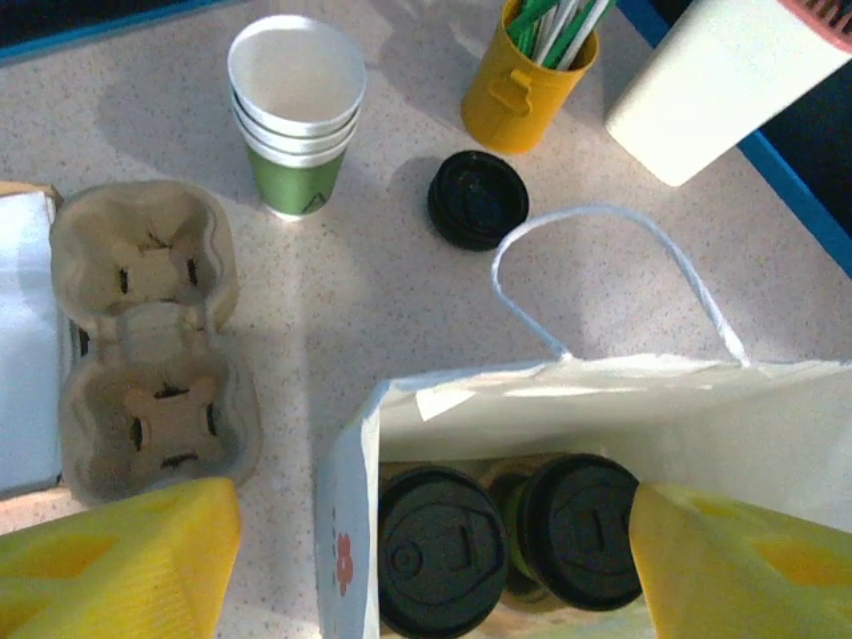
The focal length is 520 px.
Prompt: Assuming camera axes x right, y down, z forward, what's the position vector of the black lid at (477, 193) with respect to the gripper fingertips, in cm?
Response: [4.6, -15.0, 38.6]

Prompt: What are the camera-frame x, y, z coordinates of the yellow cup, in cm? The axes are x right, y down, z forward.
Response: [7.7, -19.4, 47.0]

